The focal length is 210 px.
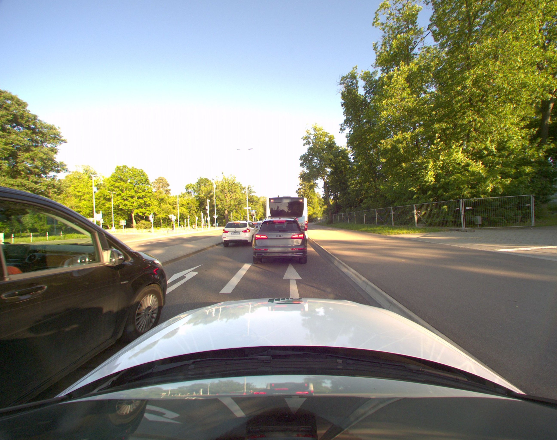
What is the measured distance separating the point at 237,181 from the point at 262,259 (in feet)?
218

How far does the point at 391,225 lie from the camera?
65.1 feet

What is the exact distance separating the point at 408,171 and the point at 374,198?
250 inches

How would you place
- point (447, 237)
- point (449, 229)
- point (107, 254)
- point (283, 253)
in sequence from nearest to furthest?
point (107, 254) < point (283, 253) < point (447, 237) < point (449, 229)

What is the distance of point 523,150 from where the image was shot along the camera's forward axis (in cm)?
1572

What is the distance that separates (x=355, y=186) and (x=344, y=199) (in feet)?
30.8

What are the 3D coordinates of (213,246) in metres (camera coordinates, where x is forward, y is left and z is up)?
(12.57, 4.13, -1.65)

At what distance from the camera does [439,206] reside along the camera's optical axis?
16487mm

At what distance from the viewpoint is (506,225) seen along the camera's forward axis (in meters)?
14.9

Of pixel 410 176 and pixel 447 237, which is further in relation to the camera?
pixel 410 176

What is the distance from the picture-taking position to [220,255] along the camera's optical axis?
30.2 ft

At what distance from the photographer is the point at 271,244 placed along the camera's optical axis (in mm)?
6632

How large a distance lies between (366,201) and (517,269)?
24.3 meters

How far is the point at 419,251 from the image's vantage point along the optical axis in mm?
7465

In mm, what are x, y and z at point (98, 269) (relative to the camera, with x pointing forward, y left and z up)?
(2081, 1832, -496)

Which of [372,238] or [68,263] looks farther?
[372,238]

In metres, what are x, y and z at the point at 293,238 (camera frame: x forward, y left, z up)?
(6.70, -0.36, -0.61)

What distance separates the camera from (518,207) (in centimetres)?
1602

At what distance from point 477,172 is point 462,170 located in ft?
12.2

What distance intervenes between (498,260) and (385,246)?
12.9ft

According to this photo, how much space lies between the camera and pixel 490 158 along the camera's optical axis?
13.8 metres

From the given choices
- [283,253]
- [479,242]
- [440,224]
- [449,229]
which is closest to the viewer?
[283,253]

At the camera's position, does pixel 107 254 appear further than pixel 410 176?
No
